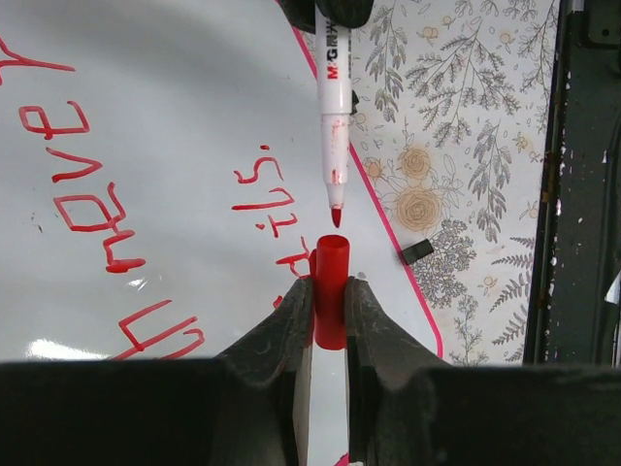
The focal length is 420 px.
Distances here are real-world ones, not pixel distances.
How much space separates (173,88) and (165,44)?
0.108 feet

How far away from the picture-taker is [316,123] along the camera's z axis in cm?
34.0

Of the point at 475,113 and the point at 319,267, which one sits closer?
the point at 319,267

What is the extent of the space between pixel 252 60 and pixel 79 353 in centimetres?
23.1

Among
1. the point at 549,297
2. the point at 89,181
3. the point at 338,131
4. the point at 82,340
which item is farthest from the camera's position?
the point at 549,297

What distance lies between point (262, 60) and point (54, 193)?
0.182 metres

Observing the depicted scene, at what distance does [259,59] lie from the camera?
1.067ft

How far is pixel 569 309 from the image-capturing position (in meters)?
0.355

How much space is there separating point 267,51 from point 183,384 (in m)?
0.337

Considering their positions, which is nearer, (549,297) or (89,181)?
(89,181)

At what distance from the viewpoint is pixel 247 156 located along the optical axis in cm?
29.1

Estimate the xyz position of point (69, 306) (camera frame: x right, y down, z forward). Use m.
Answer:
(-0.114, 0.035, 0.205)

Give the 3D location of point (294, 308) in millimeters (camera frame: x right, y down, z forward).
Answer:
(-4, 19, 109)

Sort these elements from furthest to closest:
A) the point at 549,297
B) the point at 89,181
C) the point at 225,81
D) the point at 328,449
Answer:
the point at 549,297
the point at 225,81
the point at 328,449
the point at 89,181

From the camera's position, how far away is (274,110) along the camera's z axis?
12.53 inches

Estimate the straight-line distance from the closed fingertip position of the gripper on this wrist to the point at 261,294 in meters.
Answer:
0.123

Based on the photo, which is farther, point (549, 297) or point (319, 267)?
point (549, 297)

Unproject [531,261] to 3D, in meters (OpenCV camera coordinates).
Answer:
(0.199, 0.026, 0.361)

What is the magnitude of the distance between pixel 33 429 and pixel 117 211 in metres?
0.217

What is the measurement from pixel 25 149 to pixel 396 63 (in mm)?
296

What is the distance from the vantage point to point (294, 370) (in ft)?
0.238

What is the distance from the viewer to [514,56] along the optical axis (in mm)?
364

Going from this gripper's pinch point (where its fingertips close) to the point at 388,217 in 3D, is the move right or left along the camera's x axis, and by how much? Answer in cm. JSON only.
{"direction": "right", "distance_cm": 6.3}

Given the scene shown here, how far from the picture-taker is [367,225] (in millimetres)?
336

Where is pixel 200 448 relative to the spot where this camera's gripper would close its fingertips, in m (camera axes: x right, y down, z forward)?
(-0.018, -0.002, -0.113)

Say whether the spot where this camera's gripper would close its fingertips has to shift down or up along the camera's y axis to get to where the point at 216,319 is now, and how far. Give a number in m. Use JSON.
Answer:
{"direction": "down", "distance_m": 0.030}

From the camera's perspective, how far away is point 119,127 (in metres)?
0.246
